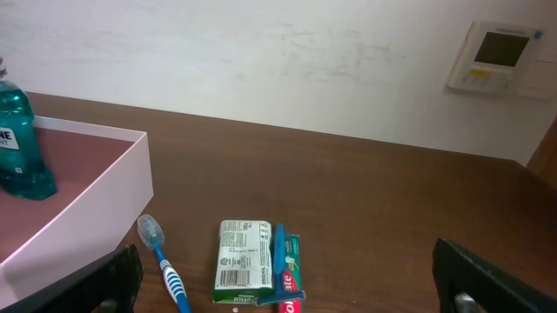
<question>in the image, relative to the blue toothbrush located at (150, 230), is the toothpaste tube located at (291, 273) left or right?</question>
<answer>right</answer>
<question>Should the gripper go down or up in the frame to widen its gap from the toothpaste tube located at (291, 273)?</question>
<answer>up</answer>
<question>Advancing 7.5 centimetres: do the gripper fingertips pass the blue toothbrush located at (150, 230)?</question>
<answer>No.</answer>
